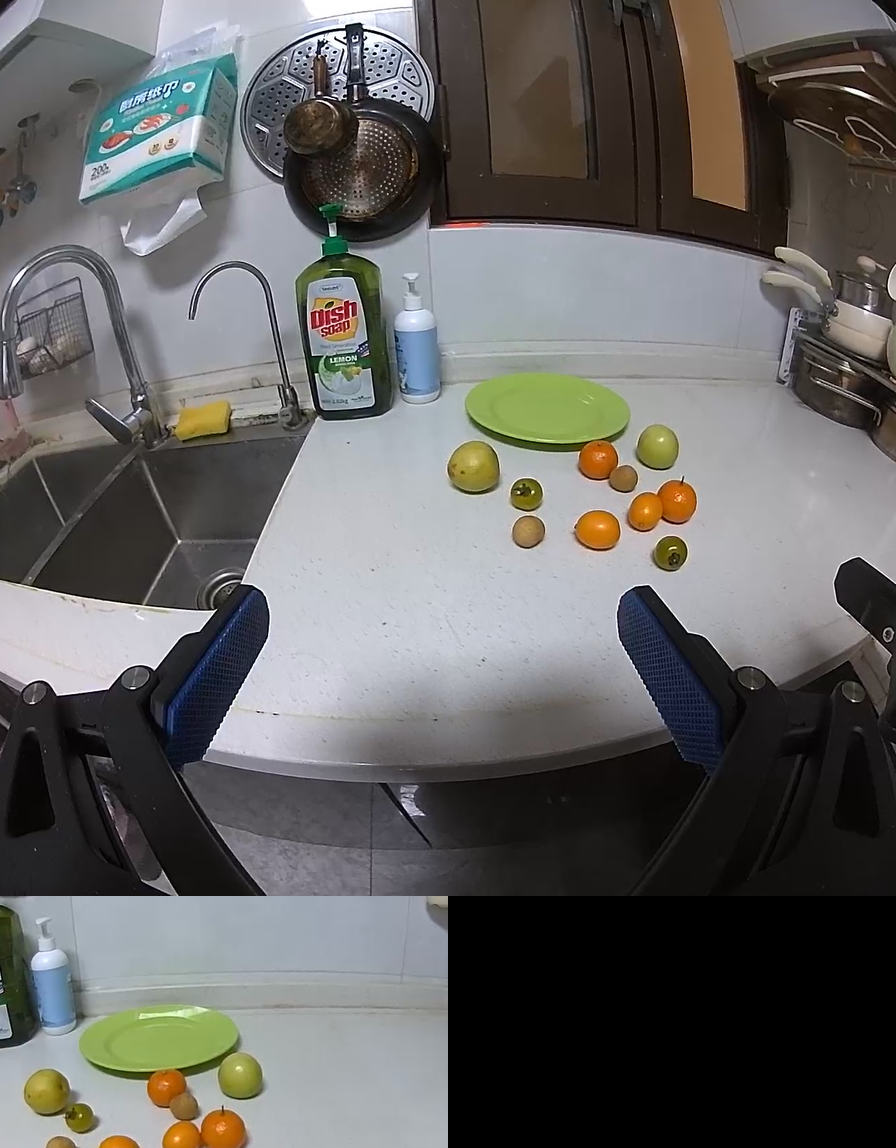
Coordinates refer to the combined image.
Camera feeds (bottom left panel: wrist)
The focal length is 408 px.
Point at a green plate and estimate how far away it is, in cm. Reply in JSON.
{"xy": [159, 1038], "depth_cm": 58.5}
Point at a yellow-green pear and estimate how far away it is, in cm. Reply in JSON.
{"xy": [47, 1091], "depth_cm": 40.4}
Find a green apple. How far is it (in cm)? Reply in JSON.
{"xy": [238, 1076], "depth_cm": 43.0}
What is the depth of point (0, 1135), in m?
0.392
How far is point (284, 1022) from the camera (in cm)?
63.5
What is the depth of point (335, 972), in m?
0.685
